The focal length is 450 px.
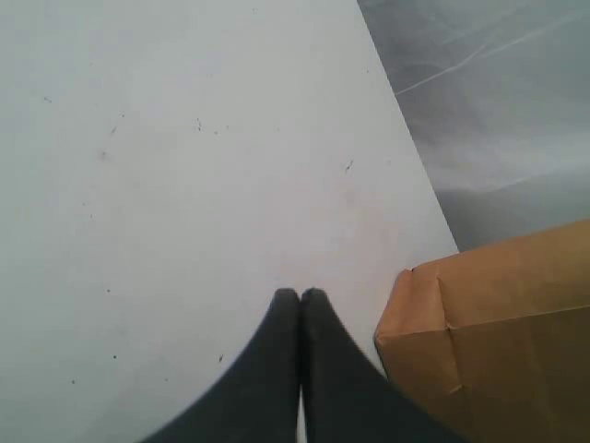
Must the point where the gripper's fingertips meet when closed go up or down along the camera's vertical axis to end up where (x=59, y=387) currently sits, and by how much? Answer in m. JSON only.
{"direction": "down", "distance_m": 0.042}

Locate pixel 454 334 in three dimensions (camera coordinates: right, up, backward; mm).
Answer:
(127, -105, -362)

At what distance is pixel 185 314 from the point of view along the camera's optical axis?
242 mm

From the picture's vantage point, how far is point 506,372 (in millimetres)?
347

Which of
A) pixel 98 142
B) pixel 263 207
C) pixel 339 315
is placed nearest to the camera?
pixel 98 142

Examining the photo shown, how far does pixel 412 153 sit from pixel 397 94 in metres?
0.122

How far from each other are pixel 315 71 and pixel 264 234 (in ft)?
0.699

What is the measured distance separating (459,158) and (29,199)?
0.660 metres

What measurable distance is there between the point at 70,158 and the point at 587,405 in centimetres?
37.3

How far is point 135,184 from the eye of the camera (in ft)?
0.775

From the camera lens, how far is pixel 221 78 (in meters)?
0.321

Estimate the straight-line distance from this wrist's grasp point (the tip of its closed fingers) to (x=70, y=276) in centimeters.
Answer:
12.4

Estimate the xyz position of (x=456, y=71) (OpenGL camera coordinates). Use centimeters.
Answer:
(24.6, 19.6, -69.1)

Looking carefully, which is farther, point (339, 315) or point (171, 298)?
point (339, 315)

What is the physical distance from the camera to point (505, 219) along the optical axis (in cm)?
72.5

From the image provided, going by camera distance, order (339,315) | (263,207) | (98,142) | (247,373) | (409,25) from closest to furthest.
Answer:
(247,373), (98,142), (263,207), (339,315), (409,25)

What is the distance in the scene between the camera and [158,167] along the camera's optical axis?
252mm

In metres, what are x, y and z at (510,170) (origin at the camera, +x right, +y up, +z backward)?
(0.334, 0.048, -0.706)

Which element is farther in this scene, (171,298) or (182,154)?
(182,154)

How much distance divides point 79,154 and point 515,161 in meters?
0.656

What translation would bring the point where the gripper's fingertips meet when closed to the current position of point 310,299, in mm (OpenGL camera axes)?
(2, 8, 11)

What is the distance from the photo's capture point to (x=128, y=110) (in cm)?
24.5

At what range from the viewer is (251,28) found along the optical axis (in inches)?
14.69

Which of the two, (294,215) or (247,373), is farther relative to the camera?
(294,215)

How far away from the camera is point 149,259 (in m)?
0.232

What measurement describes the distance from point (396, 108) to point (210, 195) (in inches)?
17.62

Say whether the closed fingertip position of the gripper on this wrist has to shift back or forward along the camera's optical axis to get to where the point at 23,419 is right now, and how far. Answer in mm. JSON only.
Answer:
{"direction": "forward", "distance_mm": 49}
